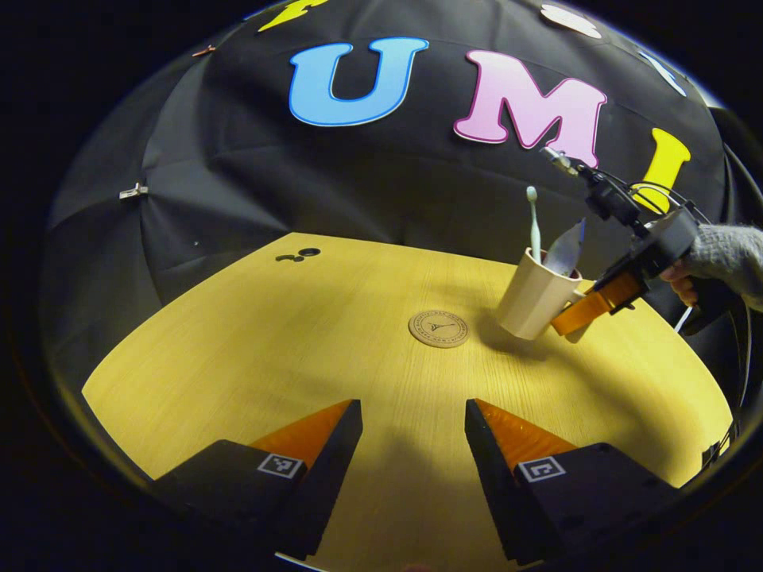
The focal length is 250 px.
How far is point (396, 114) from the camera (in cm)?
42.0
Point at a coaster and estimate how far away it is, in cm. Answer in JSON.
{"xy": [439, 328], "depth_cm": 36.1}
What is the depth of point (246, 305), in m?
0.34
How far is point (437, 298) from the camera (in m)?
0.45
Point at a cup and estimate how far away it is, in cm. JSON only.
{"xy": [536, 298], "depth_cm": 26.2}
